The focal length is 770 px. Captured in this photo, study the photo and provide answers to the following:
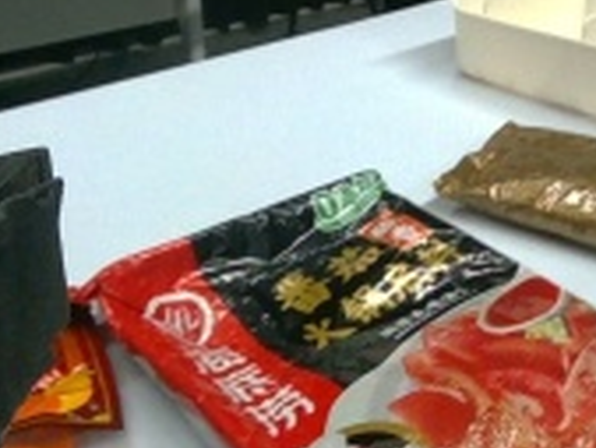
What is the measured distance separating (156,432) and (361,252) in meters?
0.10

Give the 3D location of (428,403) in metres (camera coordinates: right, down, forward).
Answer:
(0.038, 0.051, 0.223)

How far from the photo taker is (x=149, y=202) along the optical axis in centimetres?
39.9

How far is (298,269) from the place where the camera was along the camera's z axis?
31.6 centimetres

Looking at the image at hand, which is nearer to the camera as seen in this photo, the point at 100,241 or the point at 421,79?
the point at 100,241

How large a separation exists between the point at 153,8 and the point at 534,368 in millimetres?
1848

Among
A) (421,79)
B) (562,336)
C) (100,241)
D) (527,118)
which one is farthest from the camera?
(421,79)

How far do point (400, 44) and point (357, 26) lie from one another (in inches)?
2.38

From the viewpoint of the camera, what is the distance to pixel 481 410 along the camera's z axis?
0.708 ft

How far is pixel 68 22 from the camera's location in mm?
1834

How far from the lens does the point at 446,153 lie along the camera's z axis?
1.441 feet

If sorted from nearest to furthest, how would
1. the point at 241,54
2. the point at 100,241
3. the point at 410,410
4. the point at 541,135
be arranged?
the point at 410,410, the point at 100,241, the point at 541,135, the point at 241,54

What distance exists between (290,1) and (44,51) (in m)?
0.86

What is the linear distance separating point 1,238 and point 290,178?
345 millimetres

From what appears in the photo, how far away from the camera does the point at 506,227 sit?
369 millimetres

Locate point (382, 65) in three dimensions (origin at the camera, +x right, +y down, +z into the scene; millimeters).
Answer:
(64, -119, 563)

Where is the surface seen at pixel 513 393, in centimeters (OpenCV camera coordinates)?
(6.2, 4.8, 21.9)

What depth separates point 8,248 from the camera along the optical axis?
7.8cm

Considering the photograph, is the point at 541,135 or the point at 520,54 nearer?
the point at 541,135

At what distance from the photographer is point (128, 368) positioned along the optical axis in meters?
0.29

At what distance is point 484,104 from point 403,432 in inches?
12.91

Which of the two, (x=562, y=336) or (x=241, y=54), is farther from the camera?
(x=241, y=54)

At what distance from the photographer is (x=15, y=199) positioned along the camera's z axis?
0.08 metres
